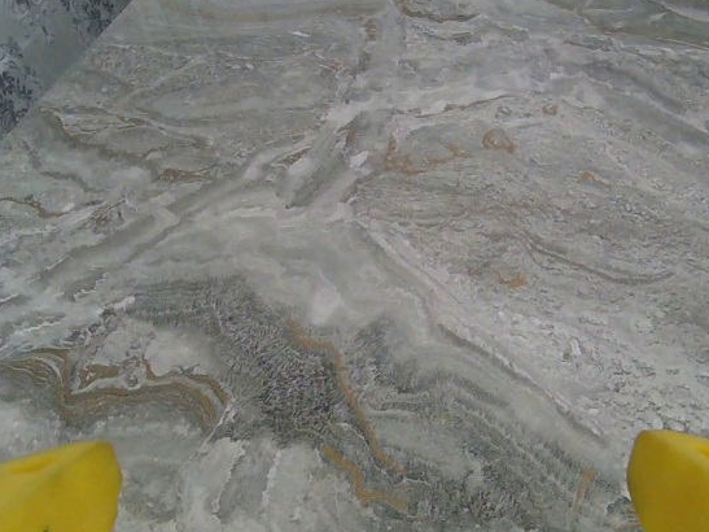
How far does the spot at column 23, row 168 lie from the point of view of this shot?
It's about 23.5 cm away.
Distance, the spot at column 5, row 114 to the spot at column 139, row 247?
Estimated: 20.1 cm.
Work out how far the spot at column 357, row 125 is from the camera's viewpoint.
23.6 cm, roughly.
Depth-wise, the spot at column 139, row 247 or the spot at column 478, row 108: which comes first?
The spot at column 139, row 247, I think.
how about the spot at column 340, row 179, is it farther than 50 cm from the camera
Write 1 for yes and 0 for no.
0
